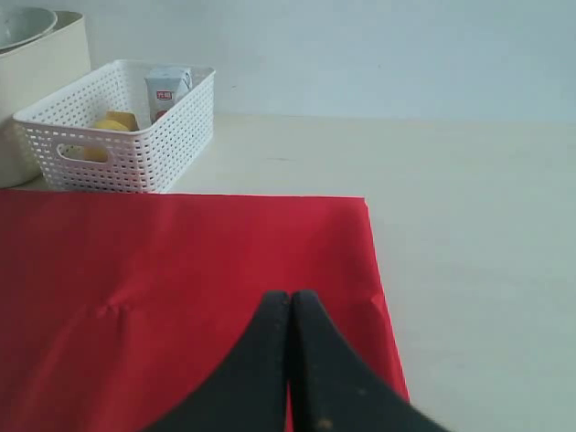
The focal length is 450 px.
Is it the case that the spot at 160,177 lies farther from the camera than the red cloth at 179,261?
yes
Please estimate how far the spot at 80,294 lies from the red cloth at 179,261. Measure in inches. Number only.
3.1
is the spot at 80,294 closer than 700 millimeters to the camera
yes
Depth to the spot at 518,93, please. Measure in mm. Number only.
628
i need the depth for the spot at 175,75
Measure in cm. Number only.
51.0
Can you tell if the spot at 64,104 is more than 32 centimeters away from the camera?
yes
